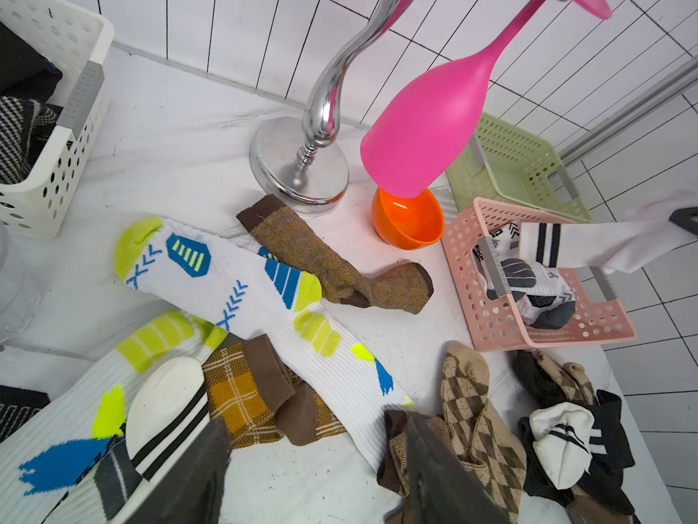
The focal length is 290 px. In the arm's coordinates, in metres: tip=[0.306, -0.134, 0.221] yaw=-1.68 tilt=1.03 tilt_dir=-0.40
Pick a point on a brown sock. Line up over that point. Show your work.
Brown sock: pixel (401, 288)
Spot straight below the gripper: (209, 431)
Error right in the picture ≈ 0.211 m
Error up in the picture ≈ 0.151 m
Picture right, in the arm's axes = (cos(yaw), sin(yaw)) = (cos(-1.68), sin(-1.68)) = (-0.109, -0.994)
Picture up, in the arm's axes = (-sin(yaw), cos(yaw)) = (0.994, -0.109)
Move = error right × picture right + error up × picture up = 0.211 × (-0.109, -0.994) + 0.151 × (0.994, -0.109) = (0.127, -0.226) m
New position = tip + move = (0.306, -0.134) + (0.127, -0.226) = (0.433, -0.360) m
Distance to move = √(0.127² + (-0.226)²) = 0.259 m
Lined up to begin with (within 0.02 m)? 0.259 ≥ 0.02, so no
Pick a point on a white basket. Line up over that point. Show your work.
White basket: pixel (69, 33)
Spot straight below the gripper: (209, 431)
Error right in the picture ≈ -0.197 m
Error up in the picture ≈ 0.339 m
Picture right, in the arm's axes = (cos(yaw), sin(yaw)) = (cos(-1.68), sin(-1.68)) = (-0.109, -0.994)
Picture up, in the arm's axes = (-sin(yaw), cos(yaw)) = (0.994, -0.109)
Move = error right × picture right + error up × picture up = -0.197 × (-0.109, -0.994) + 0.339 × (0.994, -0.109) = (0.358, 0.159) m
New position = tip + move = (0.306, -0.134) + (0.358, 0.159) = (0.664, 0.025) m
Distance to move = √(0.358² + 0.159²) = 0.392 m
Lined up to begin with (within 0.02 m)? 0.392 ≥ 0.02, so no
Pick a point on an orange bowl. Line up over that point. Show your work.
Orange bowl: pixel (421, 226)
Spot straight below the gripper: (209, 431)
Error right in the picture ≈ 0.263 m
Error up in the picture ≈ 0.251 m
Picture right, in the arm's axes = (cos(yaw), sin(yaw)) = (cos(-1.68), sin(-1.68)) = (-0.109, -0.994)
Picture up, in the arm's axes = (-sin(yaw), cos(yaw)) = (0.994, -0.109)
Move = error right × picture right + error up × picture up = 0.263 × (-0.109, -0.994) + 0.251 × (0.994, -0.109) = (0.221, -0.289) m
New position = tip + move = (0.306, -0.134) + (0.221, -0.289) = (0.527, -0.423) m
Distance to move = √(0.221² + (-0.289)²) = 0.364 m
Lined up to begin with (within 0.02 m)? 0.364 ≥ 0.02, so no
